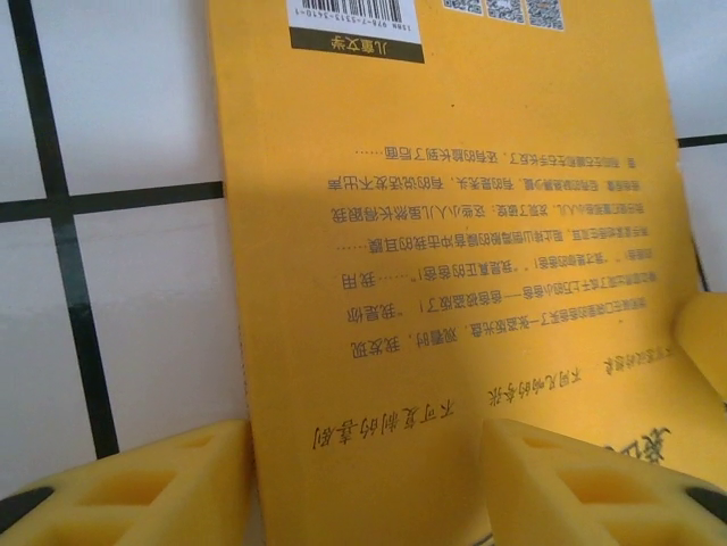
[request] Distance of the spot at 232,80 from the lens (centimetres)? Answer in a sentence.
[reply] The camera is 9.5 cm from the spot at 232,80.
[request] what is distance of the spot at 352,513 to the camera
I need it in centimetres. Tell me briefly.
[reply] Estimated at 9.5 cm.
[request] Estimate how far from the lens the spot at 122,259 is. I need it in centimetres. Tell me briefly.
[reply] Estimated at 9.2 cm.
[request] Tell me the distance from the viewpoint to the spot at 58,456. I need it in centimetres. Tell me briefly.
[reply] About 8.3 cm from the camera.
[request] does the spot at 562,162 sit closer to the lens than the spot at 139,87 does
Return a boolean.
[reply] false
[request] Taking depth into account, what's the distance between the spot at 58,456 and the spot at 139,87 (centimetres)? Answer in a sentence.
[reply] It's about 7.8 cm.
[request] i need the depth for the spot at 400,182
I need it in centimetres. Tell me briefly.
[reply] Somewhere near 10.8 cm.
